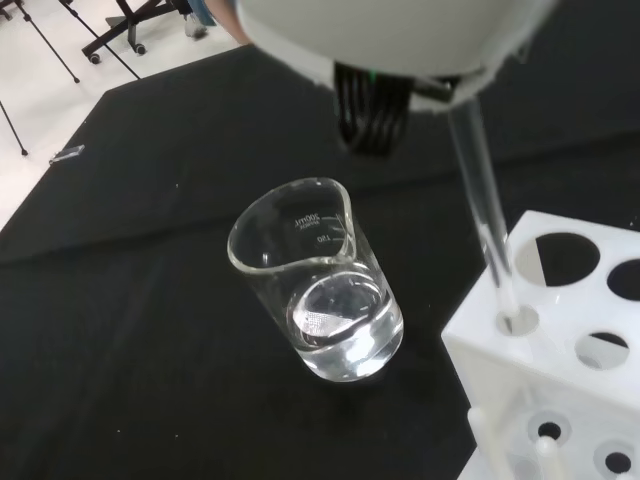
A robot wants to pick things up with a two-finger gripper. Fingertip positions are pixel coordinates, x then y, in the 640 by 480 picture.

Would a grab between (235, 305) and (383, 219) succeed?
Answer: Yes

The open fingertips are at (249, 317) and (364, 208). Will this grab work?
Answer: Yes

